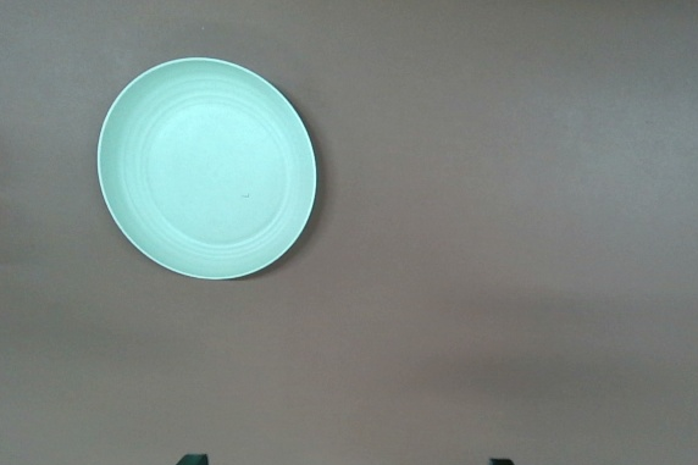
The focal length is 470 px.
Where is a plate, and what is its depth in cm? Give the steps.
Pixel: (208, 159)
Edges: (125, 87), (287, 248)
Size in the image = sqrt((287 - 125)^2 + (248 - 87)^2) = 228 px
Real size: about 22.6 cm
Distance = focal length * real size / size in the image = 470 * 22.6 / 228 = 46.6 cm
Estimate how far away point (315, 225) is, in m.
0.536
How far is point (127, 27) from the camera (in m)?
0.480
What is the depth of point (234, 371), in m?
0.574
